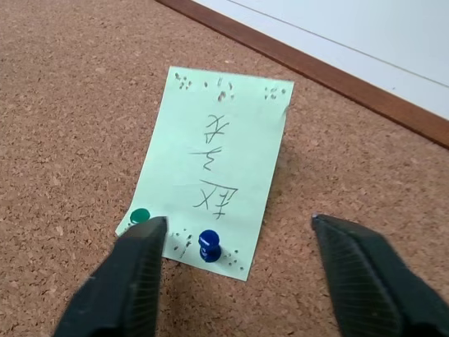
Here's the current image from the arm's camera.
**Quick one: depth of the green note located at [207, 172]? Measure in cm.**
12.4 centimeters

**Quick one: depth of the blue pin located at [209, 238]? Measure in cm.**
10.5 centimeters

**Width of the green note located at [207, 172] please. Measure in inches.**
2.0 inches

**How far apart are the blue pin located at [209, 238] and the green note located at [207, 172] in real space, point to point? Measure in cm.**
3.0 centimeters

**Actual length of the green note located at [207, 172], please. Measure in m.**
0.071 meters

